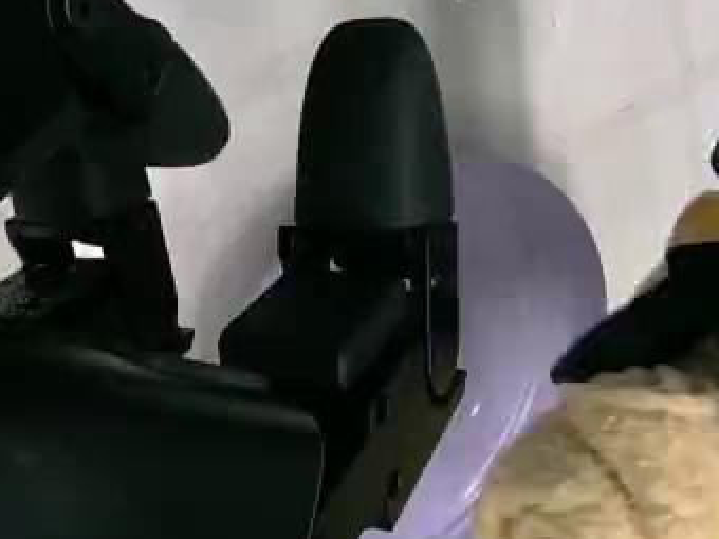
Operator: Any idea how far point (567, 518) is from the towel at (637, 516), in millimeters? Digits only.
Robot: 13
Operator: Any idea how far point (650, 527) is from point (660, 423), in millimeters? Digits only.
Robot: 21
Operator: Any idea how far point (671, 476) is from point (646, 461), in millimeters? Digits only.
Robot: 5
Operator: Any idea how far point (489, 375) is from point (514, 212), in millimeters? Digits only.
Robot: 76
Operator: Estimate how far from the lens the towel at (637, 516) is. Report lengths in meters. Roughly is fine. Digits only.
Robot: 0.16
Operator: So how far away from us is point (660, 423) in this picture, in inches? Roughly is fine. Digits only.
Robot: 7
